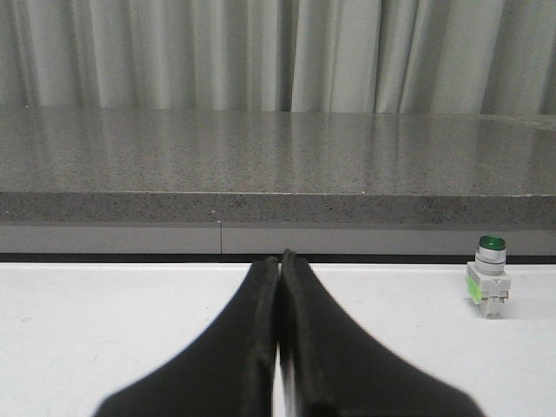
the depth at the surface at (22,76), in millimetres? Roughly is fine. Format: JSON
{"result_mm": 1100}

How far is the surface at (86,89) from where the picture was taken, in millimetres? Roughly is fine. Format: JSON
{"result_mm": 1121}

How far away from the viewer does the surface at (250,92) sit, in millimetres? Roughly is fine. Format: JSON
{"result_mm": 1116}

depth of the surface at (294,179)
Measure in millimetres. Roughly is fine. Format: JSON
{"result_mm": 559}

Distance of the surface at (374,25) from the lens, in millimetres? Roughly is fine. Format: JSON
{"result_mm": 1021}

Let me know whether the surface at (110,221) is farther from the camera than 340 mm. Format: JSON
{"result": true}

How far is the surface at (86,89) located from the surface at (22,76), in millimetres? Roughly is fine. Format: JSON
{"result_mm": 159}

